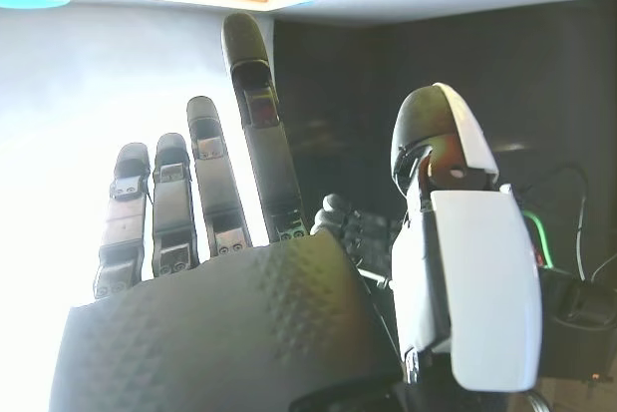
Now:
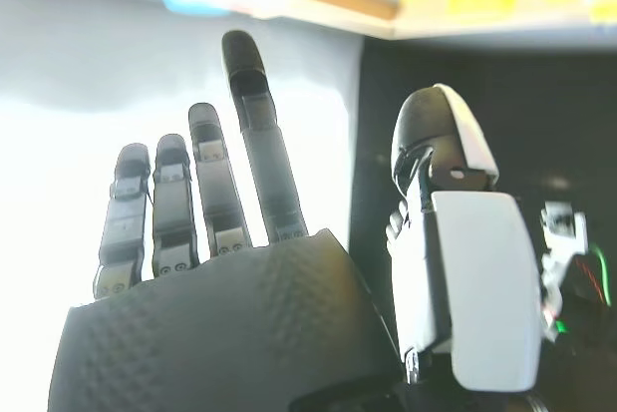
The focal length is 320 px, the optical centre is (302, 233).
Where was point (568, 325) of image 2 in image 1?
hidden
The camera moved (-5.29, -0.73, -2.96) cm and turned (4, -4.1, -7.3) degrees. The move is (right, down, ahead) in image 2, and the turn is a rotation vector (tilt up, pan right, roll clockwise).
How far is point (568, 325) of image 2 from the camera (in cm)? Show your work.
In image 1: hidden, so can't triangulate
Depth by eye: about 38.2 cm
